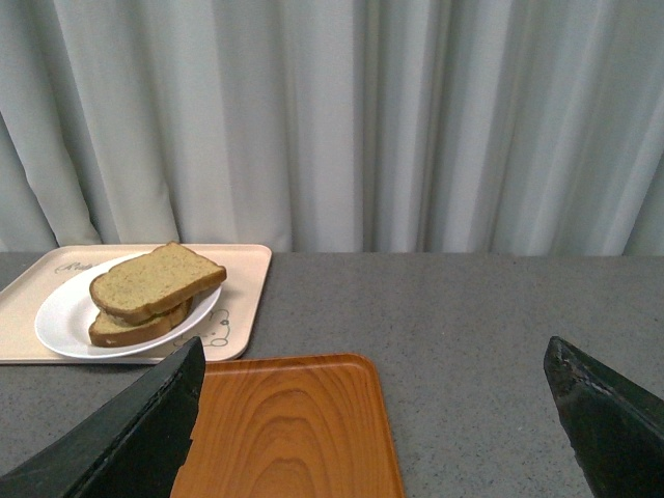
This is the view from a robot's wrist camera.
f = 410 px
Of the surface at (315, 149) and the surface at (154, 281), the surface at (315, 149) is higher.
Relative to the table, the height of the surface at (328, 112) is 9 inches.
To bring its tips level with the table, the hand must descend 11 inches.
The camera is 14 inches above the table.
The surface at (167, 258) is 3 inches above the table.
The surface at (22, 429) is 0 inches above the table.
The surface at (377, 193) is 4 inches above the table.
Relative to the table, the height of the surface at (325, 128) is 8 inches.
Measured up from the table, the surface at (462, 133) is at 8 inches.
